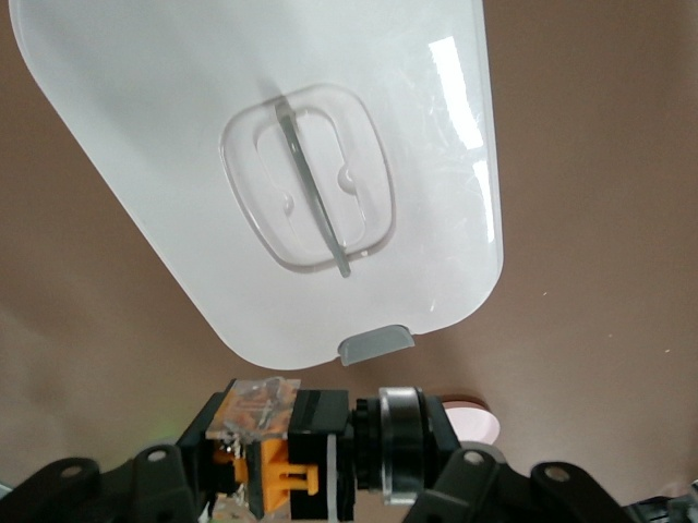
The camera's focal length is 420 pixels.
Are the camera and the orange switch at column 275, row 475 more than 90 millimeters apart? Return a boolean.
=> True
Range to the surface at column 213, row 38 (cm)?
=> Approx. 21.1 centimeters.
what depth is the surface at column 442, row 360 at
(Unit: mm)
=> Approx. 627 millimeters.
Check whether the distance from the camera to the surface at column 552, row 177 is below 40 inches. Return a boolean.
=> True
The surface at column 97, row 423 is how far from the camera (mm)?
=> Approx. 619 millimeters.
